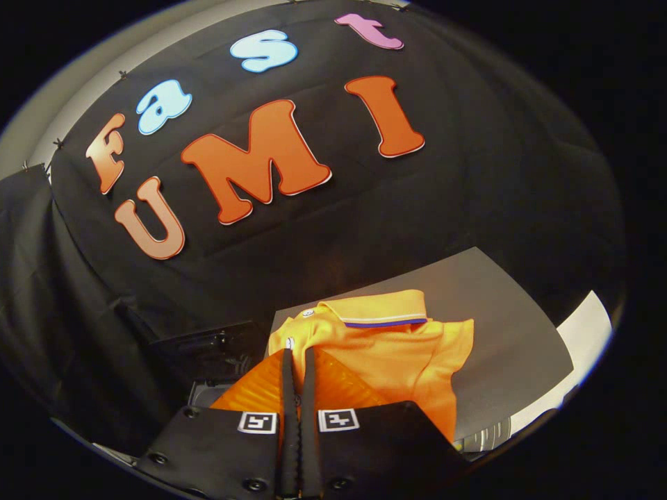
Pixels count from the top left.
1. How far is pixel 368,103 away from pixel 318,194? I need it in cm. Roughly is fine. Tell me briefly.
The distance separating pixel 368,103 and pixel 318,194 is roughly 36 centimetres.
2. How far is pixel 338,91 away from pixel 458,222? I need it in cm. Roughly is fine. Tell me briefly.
The distance separating pixel 338,91 and pixel 458,222 is roughly 62 centimetres.
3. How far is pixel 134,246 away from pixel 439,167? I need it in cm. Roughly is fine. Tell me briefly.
The distance separating pixel 134,246 and pixel 439,167 is roughly 116 centimetres.
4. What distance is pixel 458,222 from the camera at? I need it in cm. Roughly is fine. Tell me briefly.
Looking through the camera, pixel 458,222 is about 70 centimetres away.
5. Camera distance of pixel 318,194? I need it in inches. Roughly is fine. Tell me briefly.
In this image, the depth of pixel 318,194 is roughly 24 inches.
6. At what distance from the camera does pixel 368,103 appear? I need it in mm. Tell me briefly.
Relative to the camera, pixel 368,103 sits at a depth of 502 millimetres.
